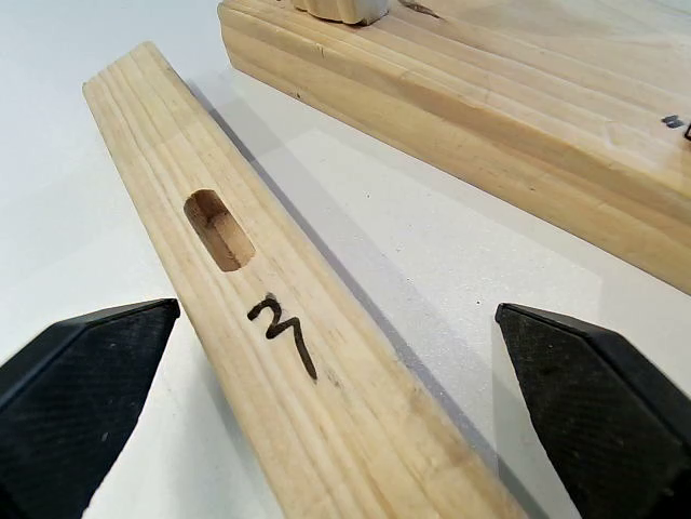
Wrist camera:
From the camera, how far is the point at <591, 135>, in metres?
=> Approximately 0.108 metres.
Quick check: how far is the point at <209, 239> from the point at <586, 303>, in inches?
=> Roughly 5.0 inches.
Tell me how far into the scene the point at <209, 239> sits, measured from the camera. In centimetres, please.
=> Its depth is about 11.1 centimetres.
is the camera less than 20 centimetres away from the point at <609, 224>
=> Yes
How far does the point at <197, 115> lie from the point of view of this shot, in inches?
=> Roughly 5.8 inches from the viewpoint.
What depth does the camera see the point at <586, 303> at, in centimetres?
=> 11.0 centimetres from the camera.
